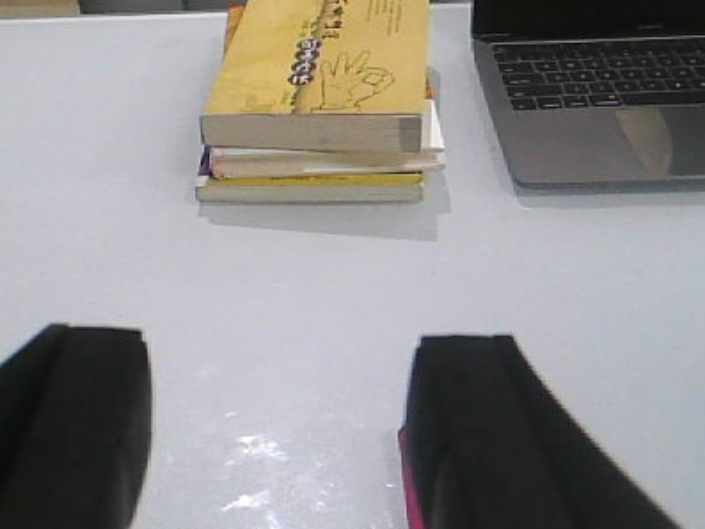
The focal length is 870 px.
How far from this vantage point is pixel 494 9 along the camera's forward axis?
726 millimetres

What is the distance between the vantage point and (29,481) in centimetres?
8.2

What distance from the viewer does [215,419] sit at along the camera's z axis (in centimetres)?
45.1

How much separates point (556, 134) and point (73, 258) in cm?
34.5

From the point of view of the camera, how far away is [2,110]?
0.674 metres

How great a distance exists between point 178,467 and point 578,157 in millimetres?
343

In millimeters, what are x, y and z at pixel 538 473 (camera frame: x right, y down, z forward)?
(18, 20, 87)

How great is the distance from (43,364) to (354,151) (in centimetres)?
47.5

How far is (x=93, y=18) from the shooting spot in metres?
0.798

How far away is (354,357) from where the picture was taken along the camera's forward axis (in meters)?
0.483

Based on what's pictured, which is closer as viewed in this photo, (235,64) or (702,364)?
(702,364)

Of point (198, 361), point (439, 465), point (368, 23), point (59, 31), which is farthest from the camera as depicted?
point (59, 31)

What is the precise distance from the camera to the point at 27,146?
0.637 m

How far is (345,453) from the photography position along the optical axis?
17.23 inches

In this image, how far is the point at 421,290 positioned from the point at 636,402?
12.9cm

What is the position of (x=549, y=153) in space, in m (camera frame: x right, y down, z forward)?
(0.136, -0.077, 0.611)

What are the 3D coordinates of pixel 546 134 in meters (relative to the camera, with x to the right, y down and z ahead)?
(0.138, -0.093, 0.629)

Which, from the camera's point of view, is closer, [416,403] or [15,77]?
[416,403]

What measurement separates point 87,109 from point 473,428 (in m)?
0.640

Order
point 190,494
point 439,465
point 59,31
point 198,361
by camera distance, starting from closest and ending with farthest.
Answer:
1. point 439,465
2. point 190,494
3. point 198,361
4. point 59,31

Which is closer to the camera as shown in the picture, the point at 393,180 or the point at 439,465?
the point at 439,465

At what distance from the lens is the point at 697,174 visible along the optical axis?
59.2cm

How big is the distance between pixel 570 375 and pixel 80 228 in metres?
0.317
